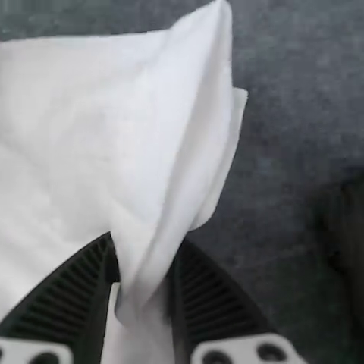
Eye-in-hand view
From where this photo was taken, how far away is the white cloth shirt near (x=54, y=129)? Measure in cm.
14.4 cm

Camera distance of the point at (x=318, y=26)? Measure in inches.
8.8 in

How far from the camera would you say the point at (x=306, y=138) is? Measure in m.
0.211 m

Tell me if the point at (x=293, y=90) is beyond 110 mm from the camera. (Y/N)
Y

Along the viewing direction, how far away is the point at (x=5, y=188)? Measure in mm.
140 mm

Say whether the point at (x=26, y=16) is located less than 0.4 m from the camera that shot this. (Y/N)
Y

